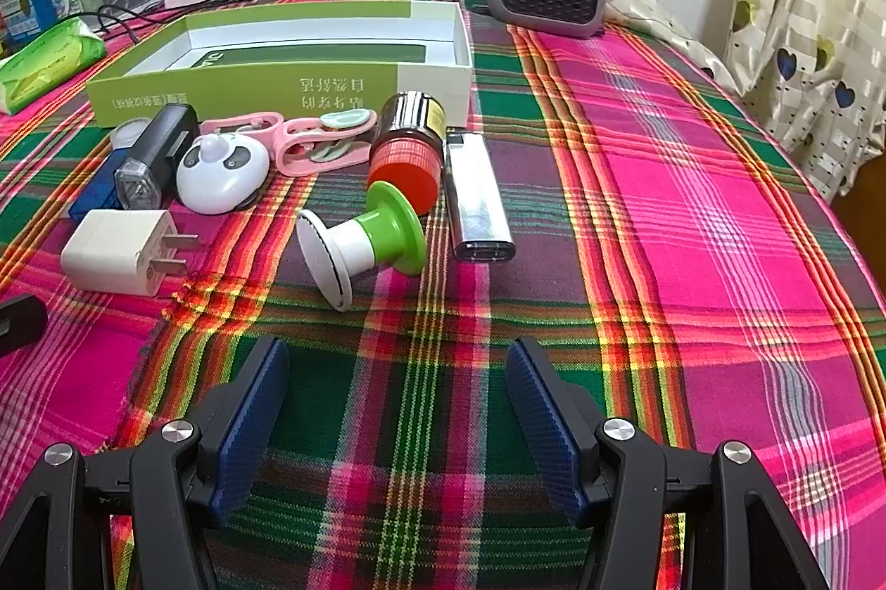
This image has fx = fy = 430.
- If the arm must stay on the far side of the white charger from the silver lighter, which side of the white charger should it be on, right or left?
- Left
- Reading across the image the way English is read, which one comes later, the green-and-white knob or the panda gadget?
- The green-and-white knob
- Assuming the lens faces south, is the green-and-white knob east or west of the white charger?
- West
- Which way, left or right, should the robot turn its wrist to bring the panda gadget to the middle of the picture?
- Left
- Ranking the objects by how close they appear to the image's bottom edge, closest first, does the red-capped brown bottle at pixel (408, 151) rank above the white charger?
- No
